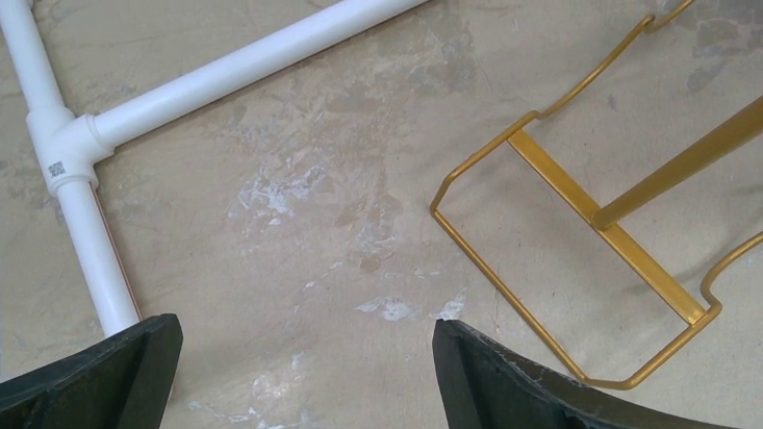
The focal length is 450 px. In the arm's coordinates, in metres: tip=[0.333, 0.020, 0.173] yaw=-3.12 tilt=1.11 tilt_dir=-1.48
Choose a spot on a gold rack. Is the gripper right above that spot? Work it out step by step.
Gold rack: at (739, 129)
Where the gripper would land: (344, 352)
Offset right in the image ≈ 0.149 m
Offset up in the image ≈ 0.066 m
Image right, in the arm's axes = (cos(yaw), sin(yaw)) = (cos(-3.12), sin(-3.12)) = (-1.000, -0.022)
Image up, in the arm's axes = (-sin(yaw), cos(yaw)) = (0.022, -1.000)
Move = offset right × image right + offset up × image up = 0.149 × (-1.000, -0.022) + 0.066 × (0.022, -1.000) = (-0.148, -0.069) m
Target = tip + move = (0.333, 0.020) + (-0.148, -0.069) = (0.185, -0.049) m
Distance to move = √((-0.148)² + (-0.069)²) = 0.163 m
Lined up (within 0.02 m)? 0.163 ≥ 0.02, so no
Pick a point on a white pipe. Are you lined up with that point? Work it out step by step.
White pipe: at (191, 98)
Where the gripper would land: (344, 352)
Offset right in the image ≈ -0.111 m
Offset up in the image ≈ 0.183 m
Image right, in the arm's axes = (cos(yaw), sin(yaw)) = (cos(-3.12), sin(-3.12)) = (-1.000, -0.022)
Image up, in the arm's axes = (-sin(yaw), cos(yaw)) = (0.022, -1.000)
Move = offset right × image right + offset up × image up = -0.111 × (-1.000, -0.022) + 0.183 × (0.022, -1.000) = (0.115, -0.181) m
Target = tip + move = (0.333, 0.020) + (0.115, -0.181) = (0.448, -0.161) m
Distance to move = √(0.115² + (-0.181)²) = 0.214 m
Lined up (within 0.02 m)? 0.214 ≥ 0.02, so no
